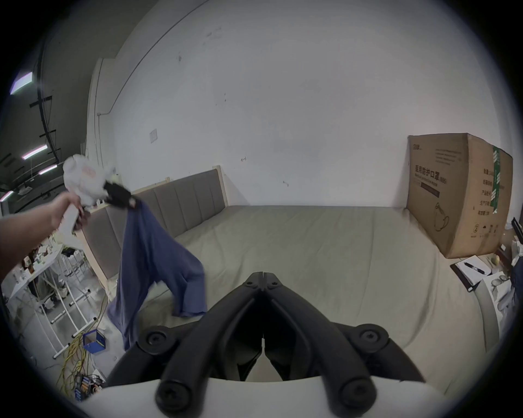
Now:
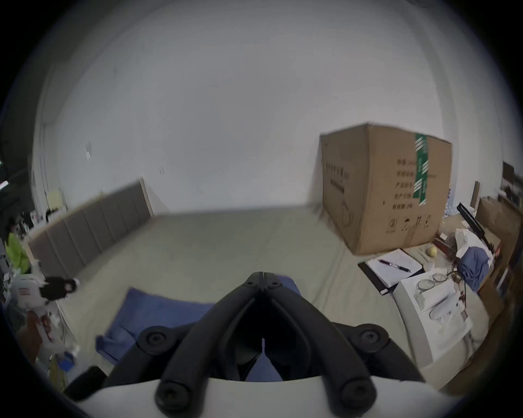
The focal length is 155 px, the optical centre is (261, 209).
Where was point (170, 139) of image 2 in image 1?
[255, 128]
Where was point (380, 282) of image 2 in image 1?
[467, 281]
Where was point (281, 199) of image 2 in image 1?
[370, 199]
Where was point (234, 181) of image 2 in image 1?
[325, 176]
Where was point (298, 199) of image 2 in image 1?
[385, 200]
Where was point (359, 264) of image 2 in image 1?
[451, 266]
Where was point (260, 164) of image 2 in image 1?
[352, 161]
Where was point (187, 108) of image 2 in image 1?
[274, 98]
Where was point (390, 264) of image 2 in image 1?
[472, 267]
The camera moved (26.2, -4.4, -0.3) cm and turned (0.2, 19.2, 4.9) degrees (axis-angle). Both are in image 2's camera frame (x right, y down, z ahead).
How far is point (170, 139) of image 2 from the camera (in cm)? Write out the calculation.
Same point in image 1: (255, 128)
Lens distortion: too large to triangulate
Estimated depth ≈ 100.4 cm
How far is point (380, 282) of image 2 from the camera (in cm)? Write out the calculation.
Same point in image 1: (467, 281)
Lens distortion: too large to triangulate
Estimated depth ≈ 36.7 cm
